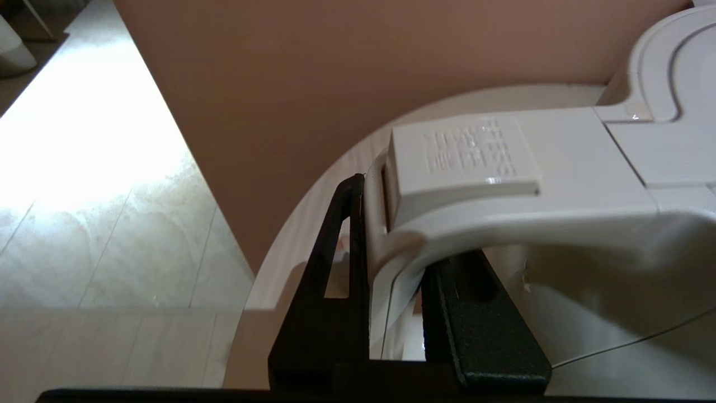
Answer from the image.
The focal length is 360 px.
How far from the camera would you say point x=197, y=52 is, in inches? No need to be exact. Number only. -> 16
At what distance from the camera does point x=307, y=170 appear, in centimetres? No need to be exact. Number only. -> 55
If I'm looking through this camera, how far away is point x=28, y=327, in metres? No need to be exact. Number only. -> 1.06
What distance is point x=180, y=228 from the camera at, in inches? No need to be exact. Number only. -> 50
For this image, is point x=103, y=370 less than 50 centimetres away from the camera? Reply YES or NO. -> NO
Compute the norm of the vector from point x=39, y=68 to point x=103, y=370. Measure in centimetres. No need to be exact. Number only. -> 158
